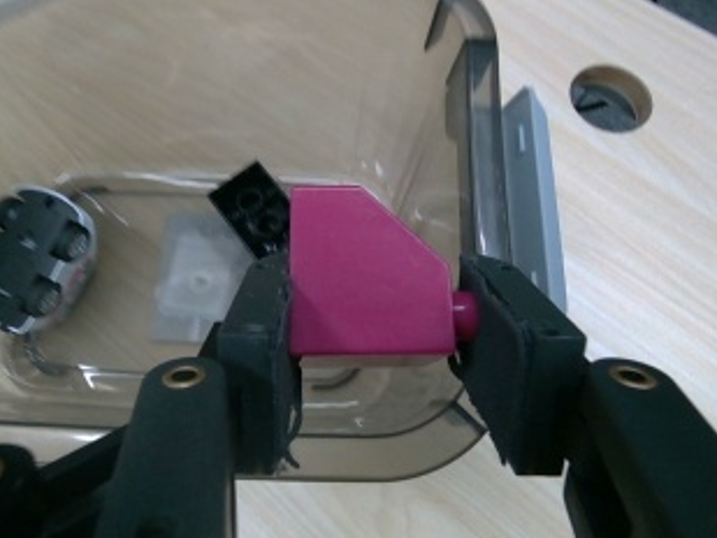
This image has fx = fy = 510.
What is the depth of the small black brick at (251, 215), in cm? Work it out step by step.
Actual span ~ 3.1 cm
Edge pixels: (235, 229), (281, 191)
Span in the image = sqrt((281 - 235)**2 + (229 - 191)**2) = 60 px
Depth = focal length * actual span / span in the image = 510 * 3.1 / 60 = 26.4 cm
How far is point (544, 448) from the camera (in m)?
0.075
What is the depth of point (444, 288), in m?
0.091
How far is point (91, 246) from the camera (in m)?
0.240
